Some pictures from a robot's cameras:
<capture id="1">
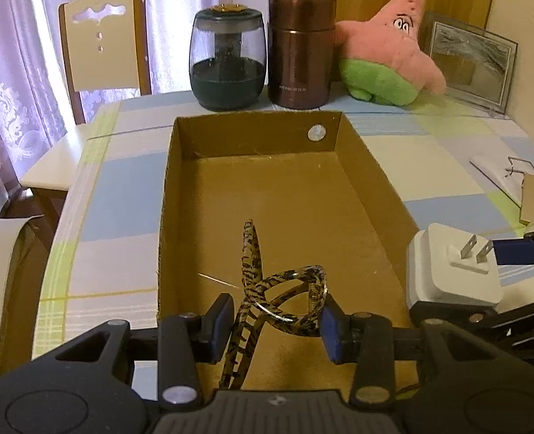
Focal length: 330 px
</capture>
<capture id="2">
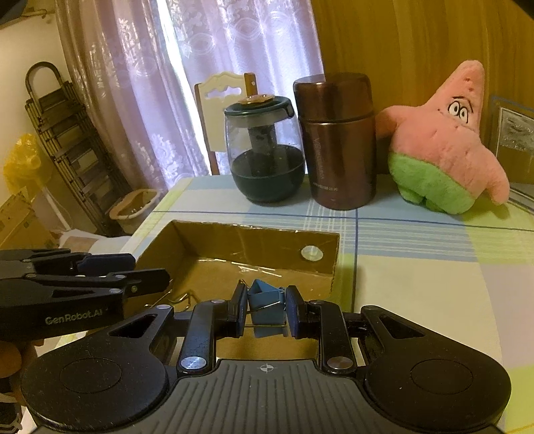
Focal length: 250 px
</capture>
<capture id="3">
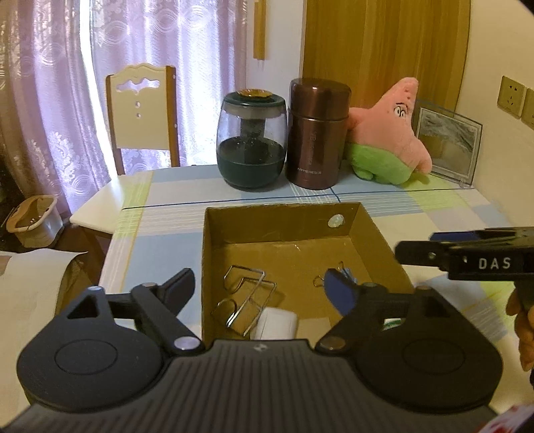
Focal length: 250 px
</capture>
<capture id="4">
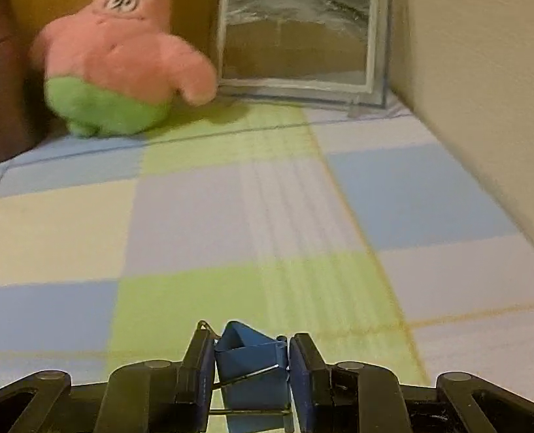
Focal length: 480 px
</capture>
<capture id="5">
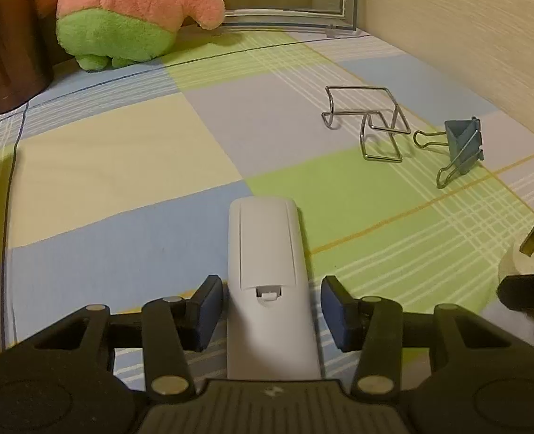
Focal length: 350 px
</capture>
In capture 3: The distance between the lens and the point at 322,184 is 45.7 centimeters.
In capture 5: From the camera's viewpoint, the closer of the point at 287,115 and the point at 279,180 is the point at 279,180.
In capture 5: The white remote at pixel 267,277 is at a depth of 15.4 centimeters.
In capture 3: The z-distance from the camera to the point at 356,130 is 44.7 centimeters.
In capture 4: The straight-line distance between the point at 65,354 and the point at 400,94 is 45.9 centimeters.
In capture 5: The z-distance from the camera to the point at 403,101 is 30.4 centimeters.
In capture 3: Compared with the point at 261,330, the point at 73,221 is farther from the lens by 61.1 centimeters.
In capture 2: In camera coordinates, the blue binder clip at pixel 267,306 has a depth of 12.1 centimeters.
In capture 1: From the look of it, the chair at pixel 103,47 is 94.6 centimeters from the camera.
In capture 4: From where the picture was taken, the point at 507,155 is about 34.4 centimeters away.
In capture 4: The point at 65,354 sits 27.2 centimeters from the camera.
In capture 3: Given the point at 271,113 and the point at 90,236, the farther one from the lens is the point at 90,236.
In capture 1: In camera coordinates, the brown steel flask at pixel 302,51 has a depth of 46.5 centimeters.
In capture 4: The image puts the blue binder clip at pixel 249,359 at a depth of 12.3 centimeters.
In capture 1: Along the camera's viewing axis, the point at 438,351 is 7.3 centimeters out.
